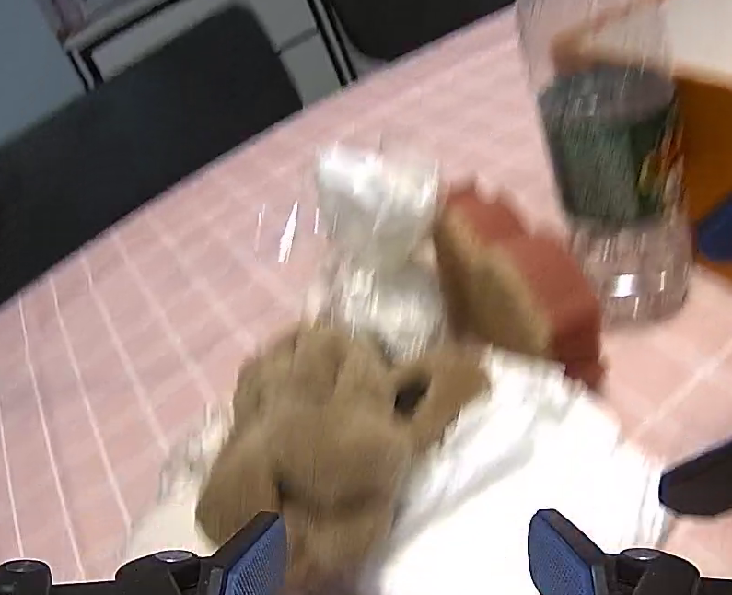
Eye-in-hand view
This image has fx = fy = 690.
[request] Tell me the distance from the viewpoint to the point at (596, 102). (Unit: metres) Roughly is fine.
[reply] About 0.23 meters from the camera.
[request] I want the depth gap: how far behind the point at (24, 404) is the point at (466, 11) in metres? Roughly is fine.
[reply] Looks like 0.33 meters.
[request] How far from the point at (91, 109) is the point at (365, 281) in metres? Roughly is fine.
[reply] approx 0.48 meters
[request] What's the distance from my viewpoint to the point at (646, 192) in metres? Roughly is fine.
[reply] I'd estimate 0.25 meters.
